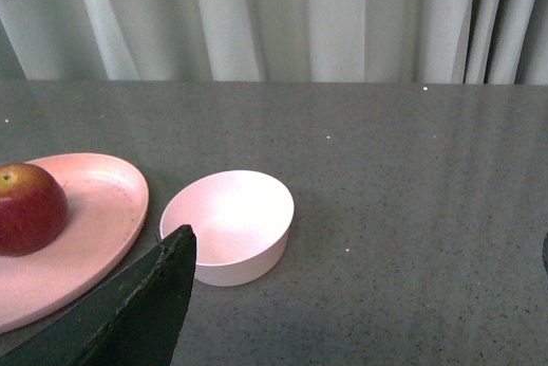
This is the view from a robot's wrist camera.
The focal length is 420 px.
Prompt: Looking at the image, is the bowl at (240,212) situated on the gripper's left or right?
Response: That's left.

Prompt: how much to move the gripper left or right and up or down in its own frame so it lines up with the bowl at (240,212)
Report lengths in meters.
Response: It's 0.109m to the left and 0.216m down in the gripper's frame.

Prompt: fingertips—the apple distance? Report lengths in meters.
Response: Estimated at 0.406m.

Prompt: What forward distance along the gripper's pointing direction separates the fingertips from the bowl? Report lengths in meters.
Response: 0.271m along the approach axis.

